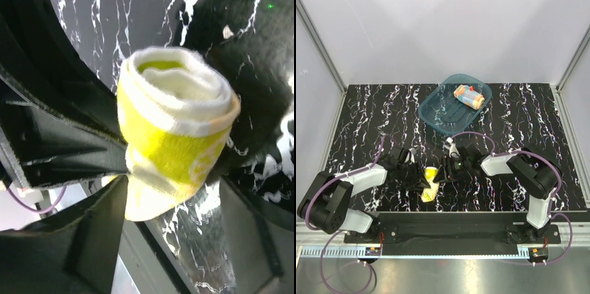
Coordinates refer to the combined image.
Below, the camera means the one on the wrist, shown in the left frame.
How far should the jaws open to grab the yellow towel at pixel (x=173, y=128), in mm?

52 mm

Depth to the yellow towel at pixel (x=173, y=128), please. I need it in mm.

97 mm

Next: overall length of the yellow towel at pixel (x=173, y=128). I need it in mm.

80 mm

